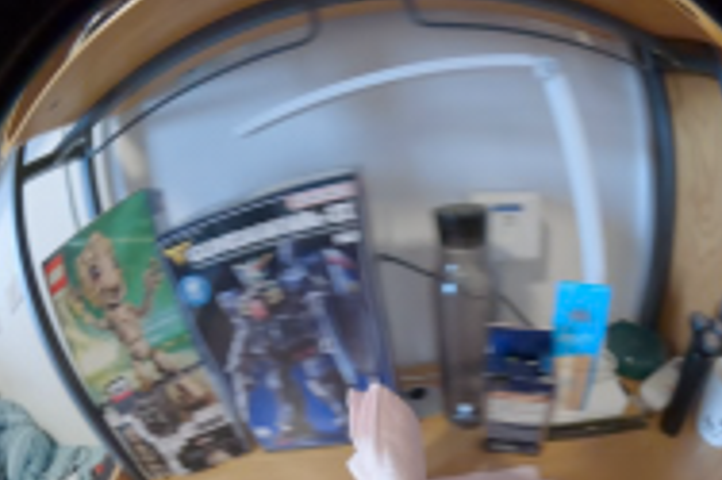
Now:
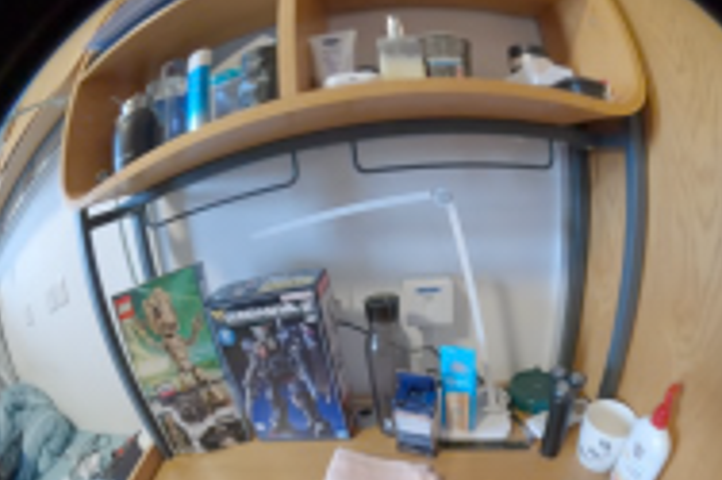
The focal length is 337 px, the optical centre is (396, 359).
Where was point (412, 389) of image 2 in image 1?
[509, 354]
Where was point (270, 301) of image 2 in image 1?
[269, 213]
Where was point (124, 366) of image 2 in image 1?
[64, 363]
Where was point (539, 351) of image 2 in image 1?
[623, 300]
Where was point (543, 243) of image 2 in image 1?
[627, 164]
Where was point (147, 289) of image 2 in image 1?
[82, 240]
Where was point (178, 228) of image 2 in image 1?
[136, 163]
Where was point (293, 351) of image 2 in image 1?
[313, 301]
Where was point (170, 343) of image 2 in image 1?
[116, 317]
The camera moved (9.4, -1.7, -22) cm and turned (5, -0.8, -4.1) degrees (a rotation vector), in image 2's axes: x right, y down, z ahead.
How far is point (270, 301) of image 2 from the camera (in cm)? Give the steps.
In image 1: (269, 213)
Lens distortion: too large to triangulate
Depth ≈ 46.3 cm
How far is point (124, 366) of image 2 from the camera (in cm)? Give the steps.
In image 1: (64, 363)
Lens distortion: too large to triangulate
Depth ≈ 48.5 cm
